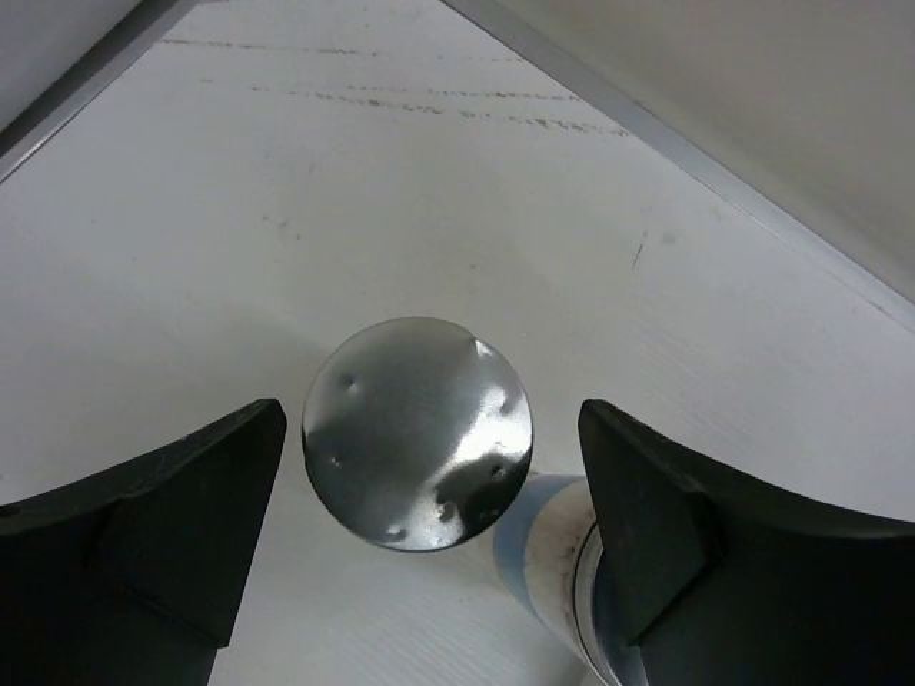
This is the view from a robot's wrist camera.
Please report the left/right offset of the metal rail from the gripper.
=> Right: 6.1 inches.
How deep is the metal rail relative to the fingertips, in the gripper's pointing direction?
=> ~9.5 inches.
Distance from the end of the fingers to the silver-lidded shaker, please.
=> ~0.6 inches.
